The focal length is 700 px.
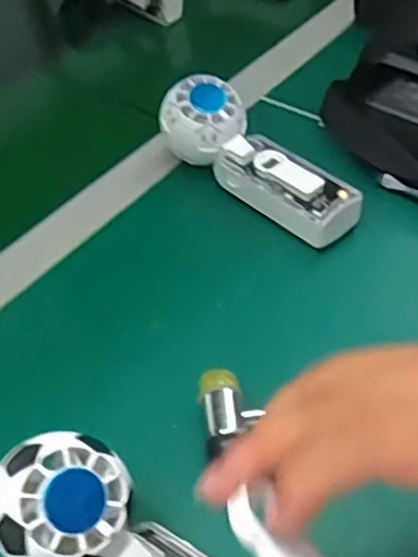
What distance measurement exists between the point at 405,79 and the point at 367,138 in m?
0.049

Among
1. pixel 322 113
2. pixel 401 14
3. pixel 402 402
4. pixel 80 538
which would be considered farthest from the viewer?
pixel 401 14

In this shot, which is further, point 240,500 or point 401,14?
point 401,14

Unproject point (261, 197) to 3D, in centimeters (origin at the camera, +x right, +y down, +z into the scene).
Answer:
(3.7, -5.7, 50.0)

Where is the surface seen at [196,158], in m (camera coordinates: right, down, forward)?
(-0.009, -0.089, 0.536)

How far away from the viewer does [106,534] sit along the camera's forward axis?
11.89 inches

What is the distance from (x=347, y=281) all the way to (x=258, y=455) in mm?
304

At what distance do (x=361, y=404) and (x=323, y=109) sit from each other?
1.303 ft

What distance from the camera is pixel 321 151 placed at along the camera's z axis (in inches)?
22.91

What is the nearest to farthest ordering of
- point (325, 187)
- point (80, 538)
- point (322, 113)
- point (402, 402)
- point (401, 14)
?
point (402, 402) → point (80, 538) → point (325, 187) → point (322, 113) → point (401, 14)

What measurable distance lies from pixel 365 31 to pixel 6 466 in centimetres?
54.2

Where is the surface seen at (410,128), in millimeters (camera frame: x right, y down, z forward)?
(143, -106, 502)

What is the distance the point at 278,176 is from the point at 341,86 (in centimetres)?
12.4

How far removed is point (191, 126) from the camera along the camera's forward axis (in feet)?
1.702

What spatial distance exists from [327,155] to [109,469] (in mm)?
346

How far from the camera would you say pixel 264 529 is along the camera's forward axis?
224 millimetres

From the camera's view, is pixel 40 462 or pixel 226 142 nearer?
pixel 40 462

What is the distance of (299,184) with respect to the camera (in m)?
0.487

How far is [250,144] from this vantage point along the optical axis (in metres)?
0.522

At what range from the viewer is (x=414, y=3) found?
63.6 cm

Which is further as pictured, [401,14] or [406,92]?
[401,14]

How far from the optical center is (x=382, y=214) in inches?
19.87

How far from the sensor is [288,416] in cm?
22.9
